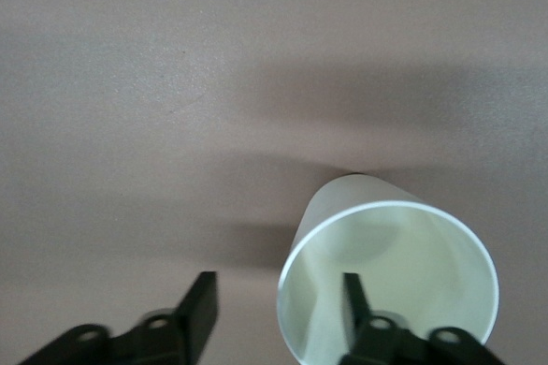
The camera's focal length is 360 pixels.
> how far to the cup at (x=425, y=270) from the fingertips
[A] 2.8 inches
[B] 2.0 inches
[A]
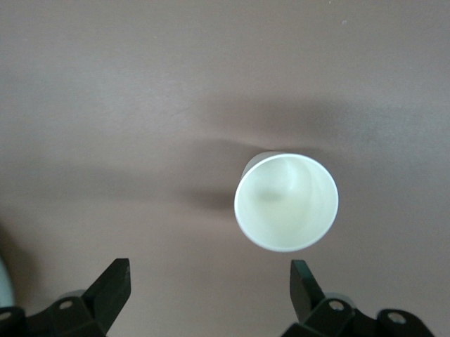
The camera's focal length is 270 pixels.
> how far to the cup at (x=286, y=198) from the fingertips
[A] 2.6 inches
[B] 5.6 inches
[B]
